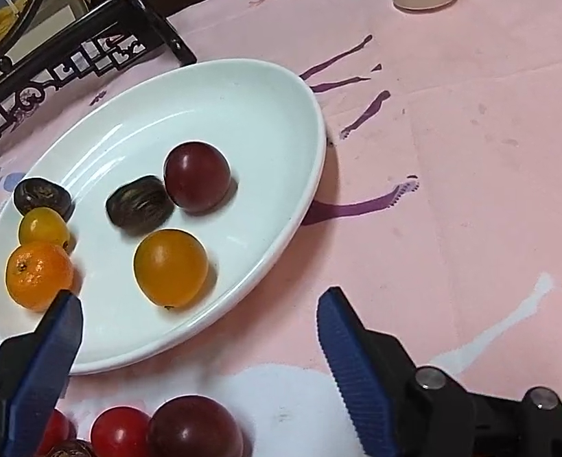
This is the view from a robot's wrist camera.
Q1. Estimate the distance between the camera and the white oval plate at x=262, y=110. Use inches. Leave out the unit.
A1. 11.0

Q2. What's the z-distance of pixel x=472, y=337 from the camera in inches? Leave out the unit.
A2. 6.1

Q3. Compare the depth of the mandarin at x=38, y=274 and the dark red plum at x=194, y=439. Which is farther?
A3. mandarin

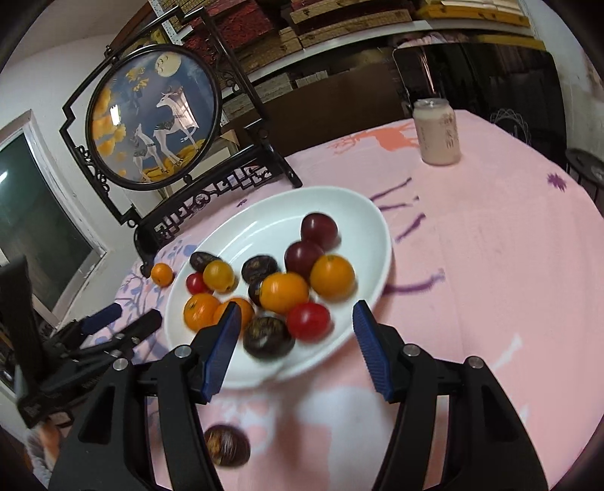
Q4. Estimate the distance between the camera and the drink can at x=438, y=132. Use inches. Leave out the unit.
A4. 9.5

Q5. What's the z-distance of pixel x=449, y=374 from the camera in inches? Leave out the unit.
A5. 2.4

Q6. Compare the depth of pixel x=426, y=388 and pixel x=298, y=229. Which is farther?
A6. pixel x=298, y=229

